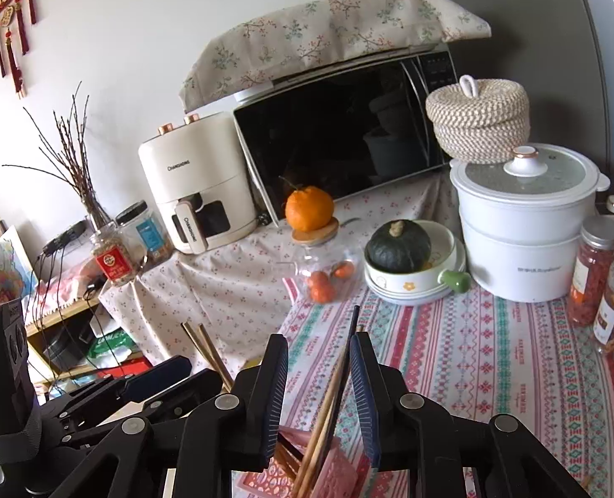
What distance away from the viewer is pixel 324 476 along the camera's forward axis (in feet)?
0.66

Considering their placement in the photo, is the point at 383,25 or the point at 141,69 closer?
the point at 383,25

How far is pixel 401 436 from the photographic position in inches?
2.54

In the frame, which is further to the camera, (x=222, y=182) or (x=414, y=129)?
(x=222, y=182)

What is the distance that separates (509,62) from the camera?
0.50m

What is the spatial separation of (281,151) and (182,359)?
0.45m

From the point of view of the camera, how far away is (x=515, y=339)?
1.101 ft

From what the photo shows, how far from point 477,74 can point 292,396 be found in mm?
755

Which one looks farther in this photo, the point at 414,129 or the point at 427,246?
the point at 414,129

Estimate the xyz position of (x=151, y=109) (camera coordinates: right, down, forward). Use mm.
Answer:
(-470, -419, 773)

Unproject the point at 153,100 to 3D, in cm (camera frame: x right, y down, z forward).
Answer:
(-46.0, -44.5, 76.2)

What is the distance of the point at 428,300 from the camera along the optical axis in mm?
444

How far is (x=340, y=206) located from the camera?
0.66m

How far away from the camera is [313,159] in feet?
1.91

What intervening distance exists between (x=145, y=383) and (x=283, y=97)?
0.51 metres

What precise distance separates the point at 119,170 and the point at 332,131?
2.326 ft

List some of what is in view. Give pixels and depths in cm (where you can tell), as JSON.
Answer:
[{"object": "basket", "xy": [331, 492], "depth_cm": 20.8}, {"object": "black chopstick", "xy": [346, 353]}]

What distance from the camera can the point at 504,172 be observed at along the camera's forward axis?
1.193ft
